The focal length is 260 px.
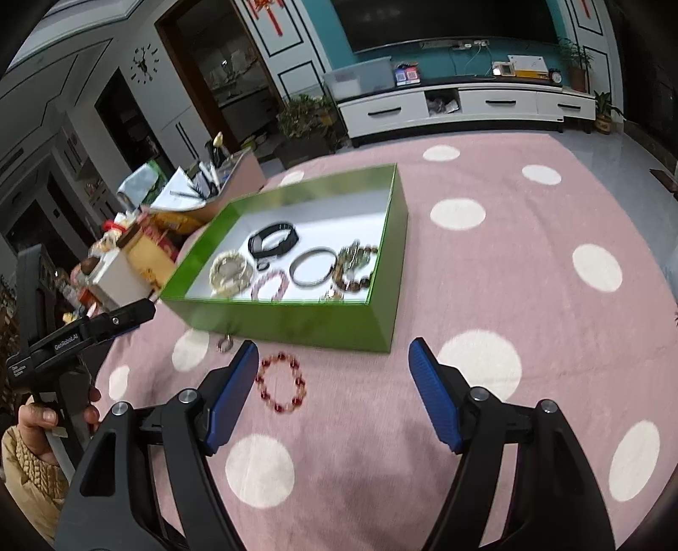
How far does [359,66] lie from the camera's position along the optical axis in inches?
50.85

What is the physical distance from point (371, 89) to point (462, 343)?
1805mm

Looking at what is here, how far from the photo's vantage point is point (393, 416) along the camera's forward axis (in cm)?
17.3

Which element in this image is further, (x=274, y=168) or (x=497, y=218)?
(x=274, y=168)

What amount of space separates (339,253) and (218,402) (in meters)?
0.24

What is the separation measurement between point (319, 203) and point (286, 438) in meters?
0.29

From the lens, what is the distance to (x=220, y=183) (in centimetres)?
51.0

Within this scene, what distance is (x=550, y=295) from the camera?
181mm

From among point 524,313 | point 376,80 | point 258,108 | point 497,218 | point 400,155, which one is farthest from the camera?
point 258,108

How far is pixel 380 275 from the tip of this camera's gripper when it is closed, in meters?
0.07

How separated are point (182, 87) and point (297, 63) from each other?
125.8cm

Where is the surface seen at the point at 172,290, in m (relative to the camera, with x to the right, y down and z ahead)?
(-0.214, 0.019, 0.295)

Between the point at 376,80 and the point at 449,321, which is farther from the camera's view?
the point at 376,80

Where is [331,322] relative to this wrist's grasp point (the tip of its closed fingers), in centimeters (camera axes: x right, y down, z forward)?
(-0.4, -0.2, 6.1)

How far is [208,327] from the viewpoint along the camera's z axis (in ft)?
0.94

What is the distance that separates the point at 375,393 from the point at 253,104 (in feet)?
12.60

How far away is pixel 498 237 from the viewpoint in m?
0.25

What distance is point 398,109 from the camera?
145.8cm

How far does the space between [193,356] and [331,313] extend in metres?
0.22

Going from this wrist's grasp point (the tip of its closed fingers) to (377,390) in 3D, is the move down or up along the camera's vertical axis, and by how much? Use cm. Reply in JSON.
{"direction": "down", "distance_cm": 5.5}

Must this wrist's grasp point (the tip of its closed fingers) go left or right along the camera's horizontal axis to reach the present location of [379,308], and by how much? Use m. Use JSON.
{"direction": "right", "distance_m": 0.030}

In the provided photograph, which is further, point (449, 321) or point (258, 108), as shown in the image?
point (258, 108)

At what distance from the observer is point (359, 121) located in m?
1.59

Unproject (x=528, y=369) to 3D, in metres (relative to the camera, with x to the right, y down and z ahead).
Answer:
(0.150, 0.073, 0.152)

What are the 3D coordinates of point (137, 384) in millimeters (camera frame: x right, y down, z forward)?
(-299, 164, 283)

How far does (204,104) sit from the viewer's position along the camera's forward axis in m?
1.99

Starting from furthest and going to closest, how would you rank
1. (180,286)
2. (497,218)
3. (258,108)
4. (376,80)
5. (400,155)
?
(258,108), (376,80), (400,155), (180,286), (497,218)
